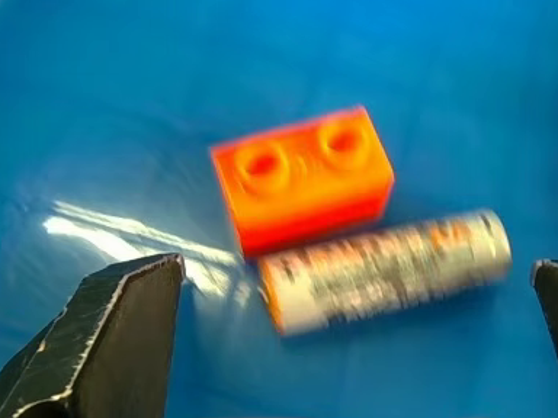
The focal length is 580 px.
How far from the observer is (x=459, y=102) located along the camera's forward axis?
0.447 ft

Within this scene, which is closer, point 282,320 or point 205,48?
point 282,320

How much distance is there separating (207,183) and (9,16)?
6.5 cm

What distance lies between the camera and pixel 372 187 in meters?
0.105

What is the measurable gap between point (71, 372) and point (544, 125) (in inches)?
4.60

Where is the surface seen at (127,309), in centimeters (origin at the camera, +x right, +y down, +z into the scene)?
(-2.0, 1.3, 7.6)

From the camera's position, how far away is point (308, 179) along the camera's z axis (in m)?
0.104

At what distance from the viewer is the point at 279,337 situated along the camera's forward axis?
0.111 metres

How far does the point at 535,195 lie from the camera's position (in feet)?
0.409

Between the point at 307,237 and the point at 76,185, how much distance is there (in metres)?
0.051

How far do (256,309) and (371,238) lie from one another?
1.05 inches

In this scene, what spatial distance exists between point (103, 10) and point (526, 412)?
13.3 centimetres

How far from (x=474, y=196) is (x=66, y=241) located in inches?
3.43

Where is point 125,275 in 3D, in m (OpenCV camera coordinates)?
(-0.022, 0.010, 0.084)

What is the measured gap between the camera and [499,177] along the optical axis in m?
0.127

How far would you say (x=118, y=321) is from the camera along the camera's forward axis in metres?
0.073

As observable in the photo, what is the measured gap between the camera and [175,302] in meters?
0.104

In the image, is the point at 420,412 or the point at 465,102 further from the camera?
the point at 465,102

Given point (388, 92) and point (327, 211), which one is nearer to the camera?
point (327, 211)

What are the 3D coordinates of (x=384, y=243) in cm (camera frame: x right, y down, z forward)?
(2.0, 0.6, 10.6)

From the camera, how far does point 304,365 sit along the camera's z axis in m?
0.108
